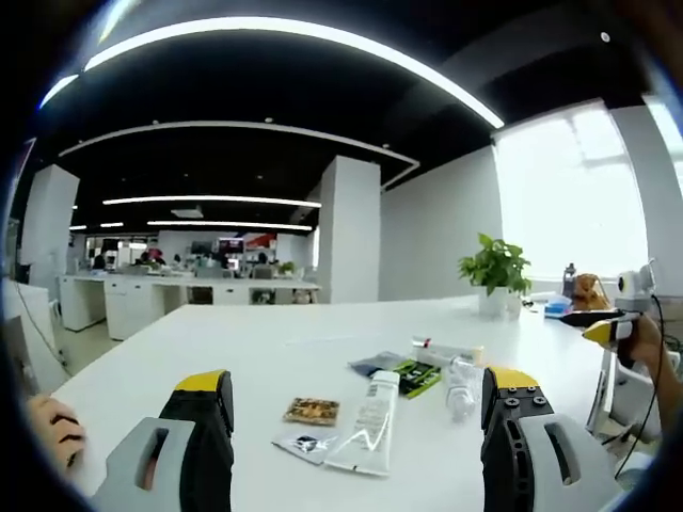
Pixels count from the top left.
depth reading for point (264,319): 0.74 meters
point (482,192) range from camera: 2.23 meters
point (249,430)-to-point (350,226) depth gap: 2.92 meters
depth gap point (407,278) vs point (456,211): 0.82 meters
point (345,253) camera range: 3.10 meters
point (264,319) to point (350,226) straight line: 2.50 meters
